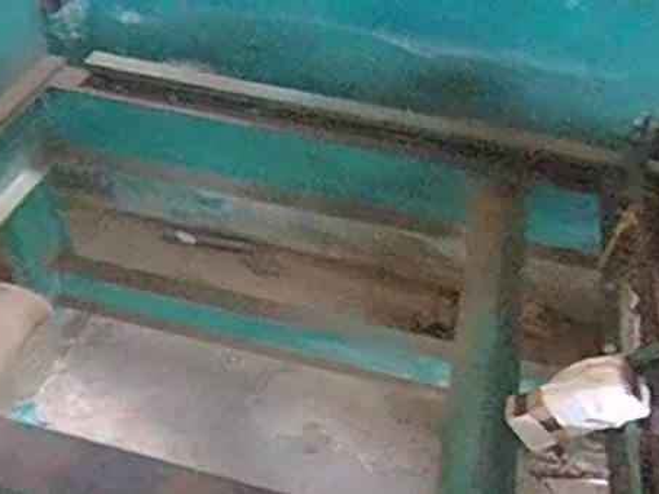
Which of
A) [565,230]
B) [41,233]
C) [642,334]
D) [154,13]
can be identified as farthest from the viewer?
[154,13]

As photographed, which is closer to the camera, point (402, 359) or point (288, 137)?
point (288, 137)

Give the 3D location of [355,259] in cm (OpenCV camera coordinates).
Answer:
(6.4, 3.0, 201.5)

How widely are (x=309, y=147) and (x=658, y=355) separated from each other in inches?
30.56

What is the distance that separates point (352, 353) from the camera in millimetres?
1802

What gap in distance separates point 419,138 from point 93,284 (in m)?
0.82

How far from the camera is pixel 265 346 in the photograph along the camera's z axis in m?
1.77

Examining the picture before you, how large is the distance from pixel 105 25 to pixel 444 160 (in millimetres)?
1011

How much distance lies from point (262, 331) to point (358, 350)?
213mm

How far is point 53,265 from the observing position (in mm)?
1732

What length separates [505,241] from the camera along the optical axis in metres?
1.42

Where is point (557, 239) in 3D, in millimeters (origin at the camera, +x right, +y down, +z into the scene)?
(374, -13, 1368)

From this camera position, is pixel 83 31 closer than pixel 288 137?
No

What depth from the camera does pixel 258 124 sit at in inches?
56.99

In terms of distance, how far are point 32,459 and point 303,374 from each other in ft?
3.28

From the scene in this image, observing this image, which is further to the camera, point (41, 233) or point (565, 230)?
point (41, 233)

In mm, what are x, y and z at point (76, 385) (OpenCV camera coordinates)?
(-546, 300, 1760)

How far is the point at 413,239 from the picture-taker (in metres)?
1.53

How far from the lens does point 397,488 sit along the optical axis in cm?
171.8

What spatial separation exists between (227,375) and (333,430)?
25.9cm

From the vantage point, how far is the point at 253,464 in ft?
5.74

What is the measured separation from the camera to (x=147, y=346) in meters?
1.79

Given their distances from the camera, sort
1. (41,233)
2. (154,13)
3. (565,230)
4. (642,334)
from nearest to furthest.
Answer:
(642,334), (565,230), (41,233), (154,13)
